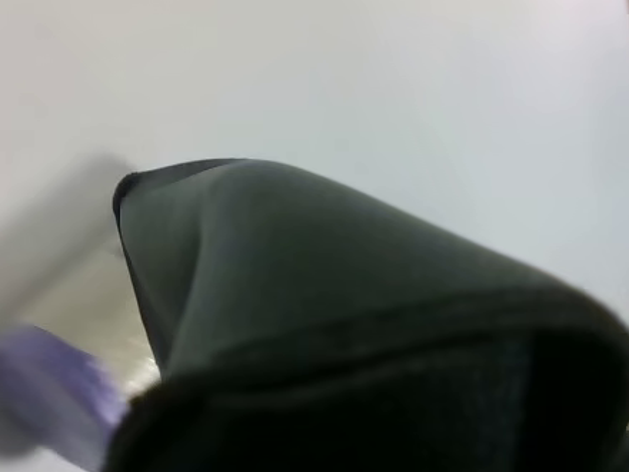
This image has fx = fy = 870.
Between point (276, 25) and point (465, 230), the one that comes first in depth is point (276, 25).
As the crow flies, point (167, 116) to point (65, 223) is 7.0 cm.
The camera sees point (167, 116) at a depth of 37.4 cm.
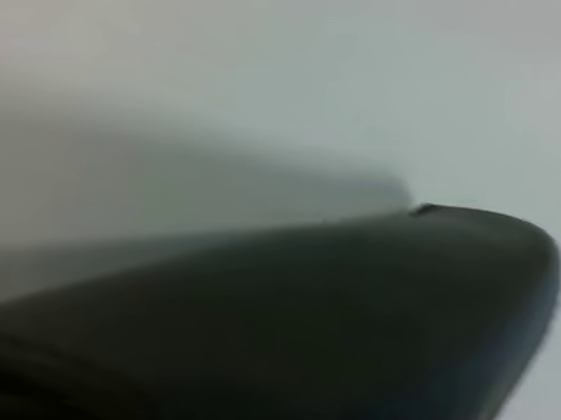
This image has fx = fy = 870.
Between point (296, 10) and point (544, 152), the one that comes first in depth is point (296, 10).
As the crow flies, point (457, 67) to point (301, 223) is 6.4 cm.
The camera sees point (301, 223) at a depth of 20.0 cm.
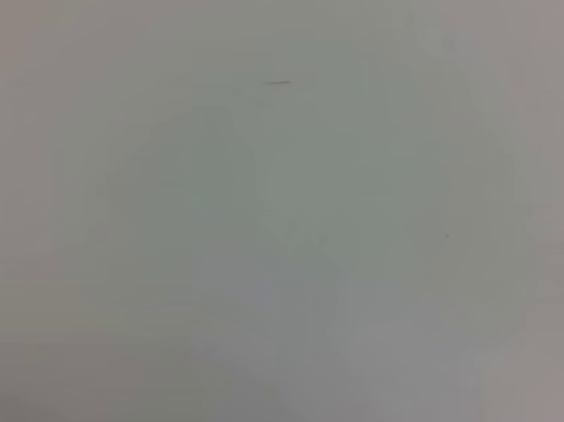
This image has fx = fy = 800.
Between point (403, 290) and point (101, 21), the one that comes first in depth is point (403, 290).
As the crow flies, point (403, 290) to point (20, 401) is 18.2 cm.
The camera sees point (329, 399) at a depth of 36.1 cm.
